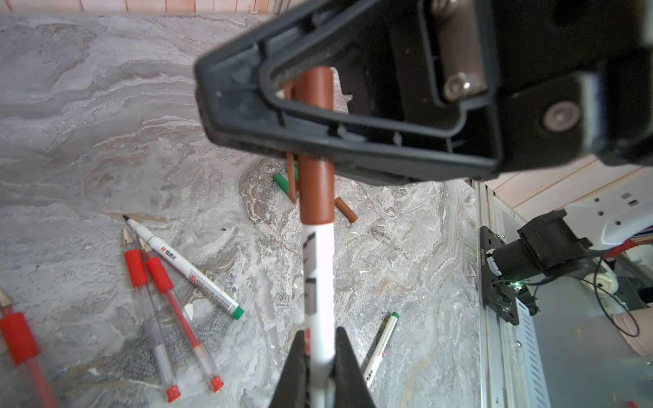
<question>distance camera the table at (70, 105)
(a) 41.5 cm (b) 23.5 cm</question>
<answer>b</answer>
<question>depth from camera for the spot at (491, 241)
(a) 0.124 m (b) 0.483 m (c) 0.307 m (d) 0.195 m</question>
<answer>b</answer>
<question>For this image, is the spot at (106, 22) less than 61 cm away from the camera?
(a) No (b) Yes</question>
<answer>b</answer>
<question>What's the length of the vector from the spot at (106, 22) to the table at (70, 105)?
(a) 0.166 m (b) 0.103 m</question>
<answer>a</answer>
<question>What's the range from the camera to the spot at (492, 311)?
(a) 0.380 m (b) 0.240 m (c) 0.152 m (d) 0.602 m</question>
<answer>a</answer>
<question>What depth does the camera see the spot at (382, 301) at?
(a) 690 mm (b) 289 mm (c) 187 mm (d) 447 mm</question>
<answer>b</answer>
